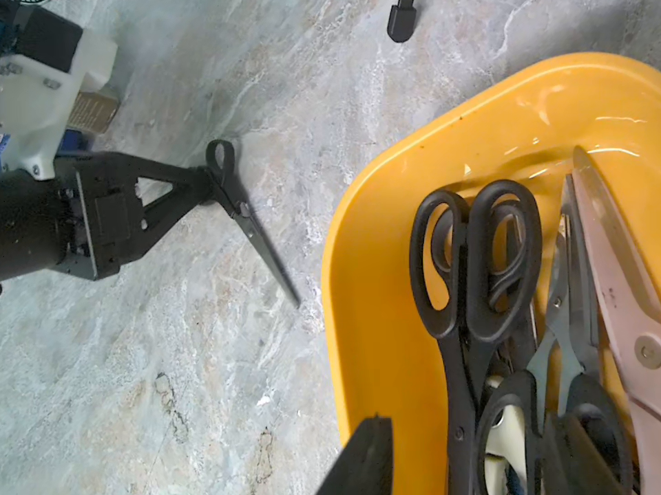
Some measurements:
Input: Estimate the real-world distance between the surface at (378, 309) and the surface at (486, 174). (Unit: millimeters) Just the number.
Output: 78
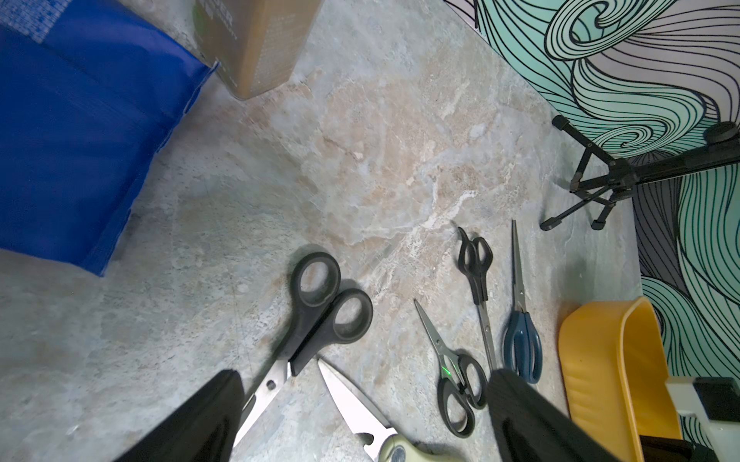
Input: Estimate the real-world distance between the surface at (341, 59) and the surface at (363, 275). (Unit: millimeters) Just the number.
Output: 161
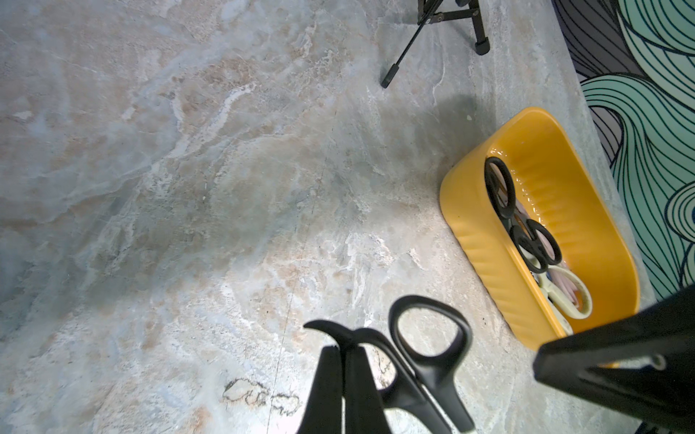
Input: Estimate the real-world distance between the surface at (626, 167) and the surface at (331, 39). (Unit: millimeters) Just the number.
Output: 603
